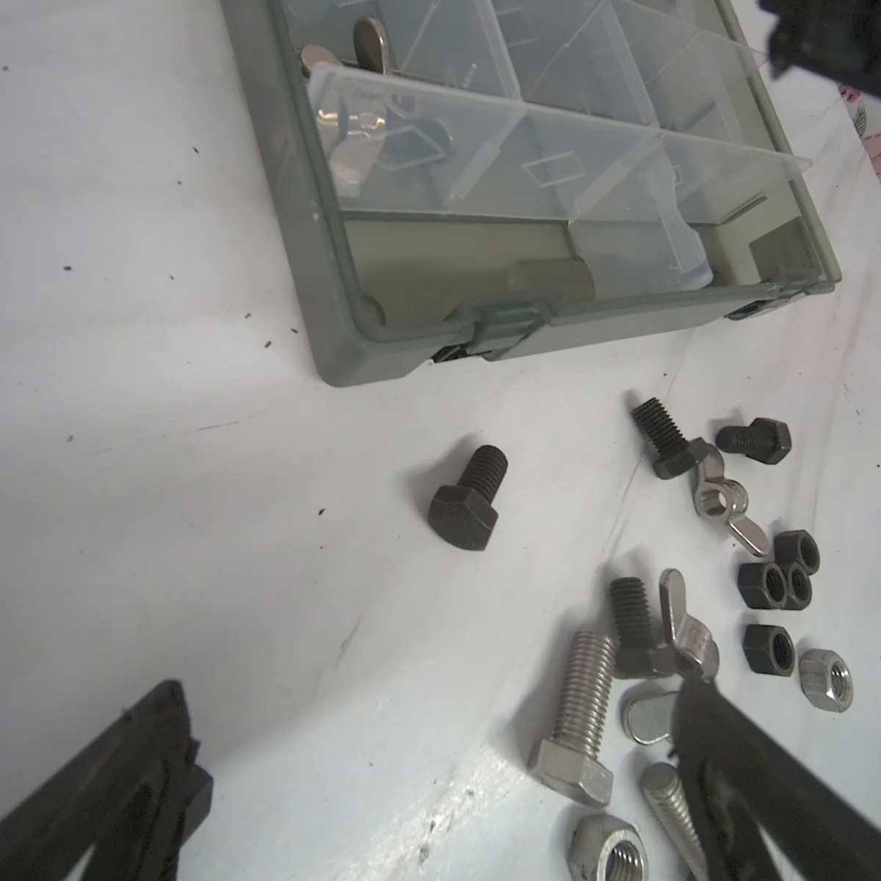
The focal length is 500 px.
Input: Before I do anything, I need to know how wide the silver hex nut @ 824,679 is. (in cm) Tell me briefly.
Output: Approximately 2.7 centimeters.
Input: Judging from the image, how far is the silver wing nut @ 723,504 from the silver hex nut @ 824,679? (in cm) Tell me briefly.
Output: About 9.6 centimeters, straight-line.
